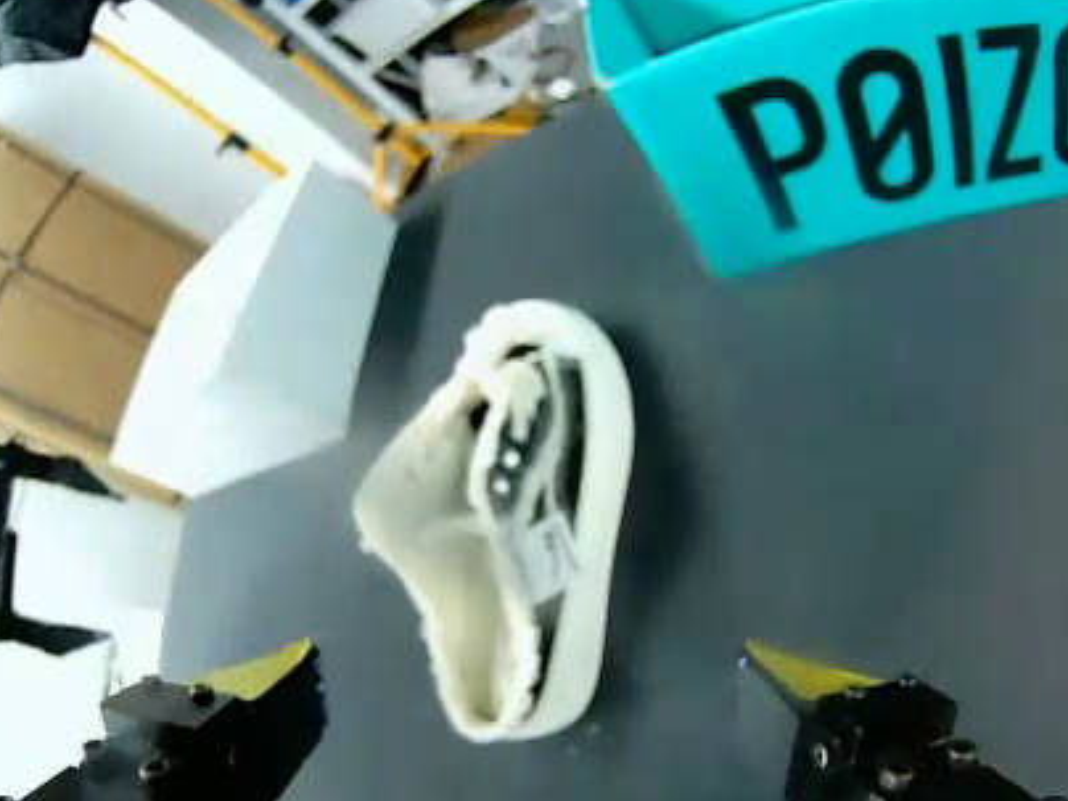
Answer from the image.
Could you tell me whether the shoe at <490, 508> would fit into a gap 7 cm wide? Return a boolean.
false
Estimate the distance that separates the shoe at <490, 508> and the shoebox at <929, 72>.
approximately 30 cm
From where this photo was taken, how far away is the shoebox at <929, 72>?
approximately 16 cm
